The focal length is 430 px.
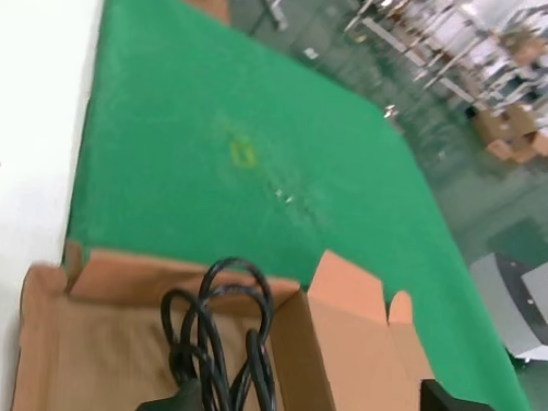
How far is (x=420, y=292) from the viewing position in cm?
57.5

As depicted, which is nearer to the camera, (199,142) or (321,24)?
(199,142)

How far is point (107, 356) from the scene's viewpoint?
0.28 metres

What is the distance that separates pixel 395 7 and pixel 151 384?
4908mm

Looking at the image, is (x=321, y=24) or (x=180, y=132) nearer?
(x=180, y=132)

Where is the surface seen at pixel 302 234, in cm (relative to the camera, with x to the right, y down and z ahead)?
(3.3, 3.4, 49.2)

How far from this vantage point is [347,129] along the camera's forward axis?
2.424 ft

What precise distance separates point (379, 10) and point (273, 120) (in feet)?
14.85

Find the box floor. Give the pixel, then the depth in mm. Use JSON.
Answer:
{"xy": [94, 367], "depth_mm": 275}

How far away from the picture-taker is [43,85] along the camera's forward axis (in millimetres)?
406

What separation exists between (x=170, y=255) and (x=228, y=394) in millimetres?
139

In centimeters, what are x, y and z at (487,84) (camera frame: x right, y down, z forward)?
(241.6, -136.4, 484.0)

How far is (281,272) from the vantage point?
0.43m

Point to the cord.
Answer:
[225,344]

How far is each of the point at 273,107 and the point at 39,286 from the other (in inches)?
17.45

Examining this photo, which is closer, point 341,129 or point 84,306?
point 84,306

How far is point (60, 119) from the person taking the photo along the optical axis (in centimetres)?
39.3

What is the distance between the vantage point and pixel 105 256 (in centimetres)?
26.7

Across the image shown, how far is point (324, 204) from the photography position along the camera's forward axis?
558 mm
